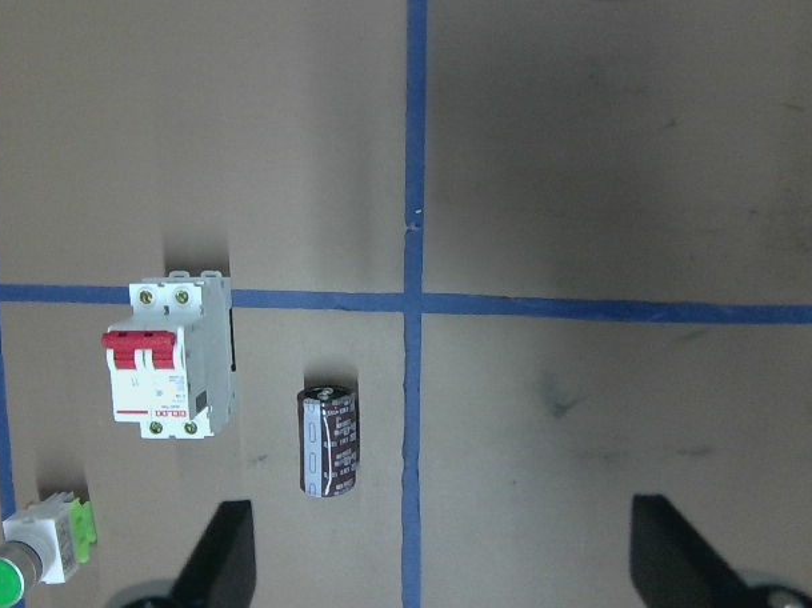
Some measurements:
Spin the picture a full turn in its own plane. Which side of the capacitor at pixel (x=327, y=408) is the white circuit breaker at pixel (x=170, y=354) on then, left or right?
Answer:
left
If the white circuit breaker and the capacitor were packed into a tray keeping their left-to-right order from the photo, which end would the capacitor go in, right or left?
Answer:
right
